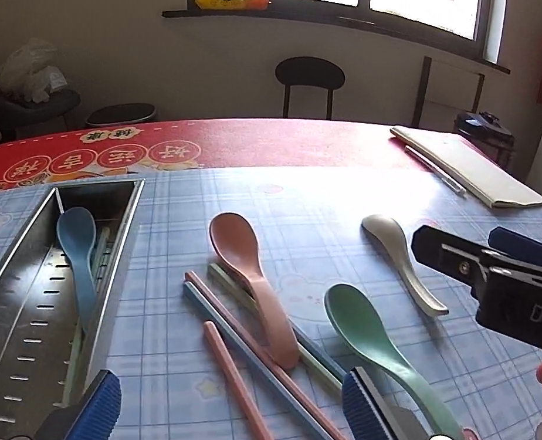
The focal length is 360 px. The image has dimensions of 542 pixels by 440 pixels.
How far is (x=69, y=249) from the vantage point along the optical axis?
0.269 m

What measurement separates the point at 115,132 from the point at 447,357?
0.546 metres

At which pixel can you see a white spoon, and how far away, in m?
(402, 263), 0.299 m

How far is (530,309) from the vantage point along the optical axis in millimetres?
98

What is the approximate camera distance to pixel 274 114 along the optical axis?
1339 millimetres

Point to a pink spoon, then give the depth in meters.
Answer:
[256, 286], 0.241 meters

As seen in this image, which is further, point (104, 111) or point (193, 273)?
point (104, 111)

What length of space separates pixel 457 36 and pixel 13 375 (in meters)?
1.934

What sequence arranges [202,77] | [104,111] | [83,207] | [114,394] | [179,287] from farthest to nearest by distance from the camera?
[202,77]
[104,111]
[83,207]
[179,287]
[114,394]

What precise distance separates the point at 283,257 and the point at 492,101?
1.752 meters

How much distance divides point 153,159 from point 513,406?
0.470 metres

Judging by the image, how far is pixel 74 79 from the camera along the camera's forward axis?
1.076m

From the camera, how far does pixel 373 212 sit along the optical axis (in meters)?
0.384

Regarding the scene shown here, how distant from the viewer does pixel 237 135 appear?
541 millimetres

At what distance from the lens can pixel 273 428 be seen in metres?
0.174

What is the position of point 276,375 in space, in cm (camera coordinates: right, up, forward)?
(0.5, -9.1, 19.9)

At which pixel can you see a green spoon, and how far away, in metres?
[373,339], 0.221 metres

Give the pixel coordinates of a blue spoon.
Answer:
(77,254)

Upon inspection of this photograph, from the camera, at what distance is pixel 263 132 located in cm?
56.3

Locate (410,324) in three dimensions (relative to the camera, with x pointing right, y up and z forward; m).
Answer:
(0.107, -0.074, 0.249)

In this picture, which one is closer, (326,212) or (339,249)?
(339,249)
